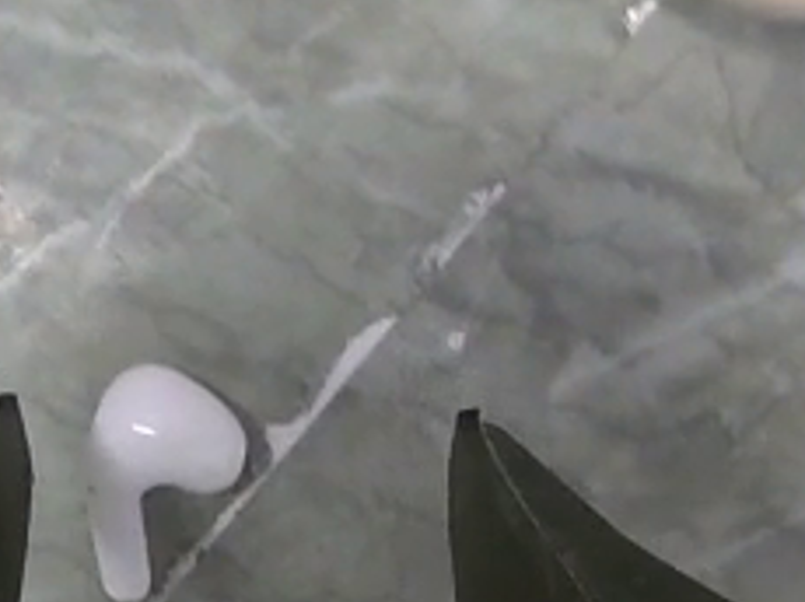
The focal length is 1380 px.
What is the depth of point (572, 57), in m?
0.162
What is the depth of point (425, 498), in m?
0.174
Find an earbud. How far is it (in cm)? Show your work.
Position in the image: (166, 432)
Edges: (92, 535), (208, 390)
Apparent size = √((208 - 92)² + (535 - 390)²) = 186 px
Physical size ≈ 2.5 cm
Distance = focal length · physical size / apparent size = 1380 · 2.5 / 186 = 18.5 cm
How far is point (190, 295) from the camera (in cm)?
17.1
